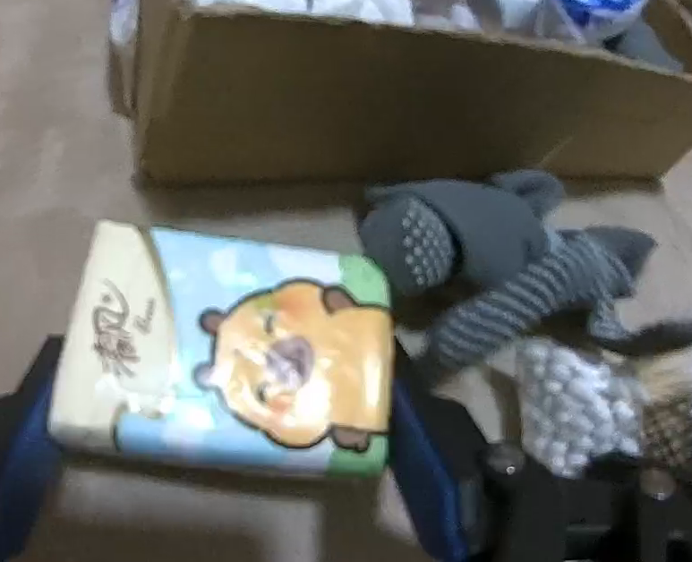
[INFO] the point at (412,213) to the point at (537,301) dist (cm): 3.7
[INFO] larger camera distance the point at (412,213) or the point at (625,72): point at (625,72)
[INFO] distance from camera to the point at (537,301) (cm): 12.6
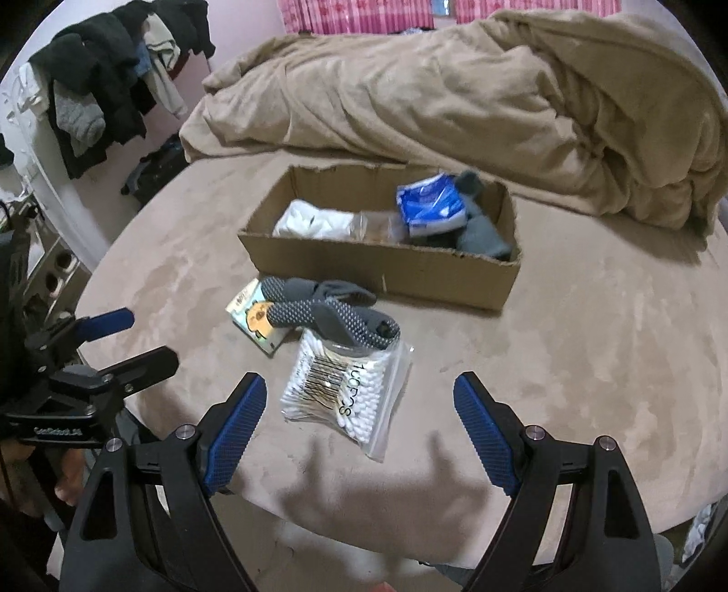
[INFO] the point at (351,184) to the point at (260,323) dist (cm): 18.6
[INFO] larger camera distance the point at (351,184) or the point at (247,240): point at (351,184)
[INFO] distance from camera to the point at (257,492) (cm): 18.2
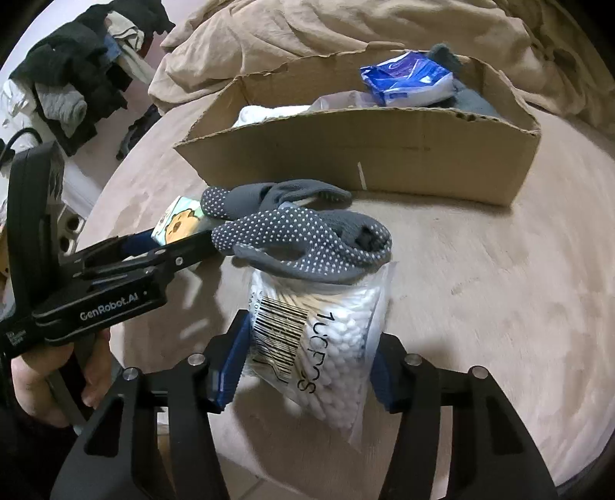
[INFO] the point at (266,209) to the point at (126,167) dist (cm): 47.6
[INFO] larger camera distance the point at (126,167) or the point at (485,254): point at (126,167)
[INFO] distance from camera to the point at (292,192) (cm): 13.3
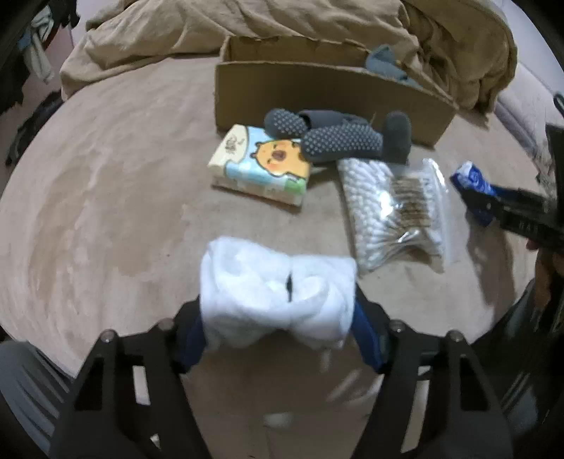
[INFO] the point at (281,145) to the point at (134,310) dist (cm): 14.1
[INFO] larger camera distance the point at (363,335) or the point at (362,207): point at (362,207)
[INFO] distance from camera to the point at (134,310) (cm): 10.4
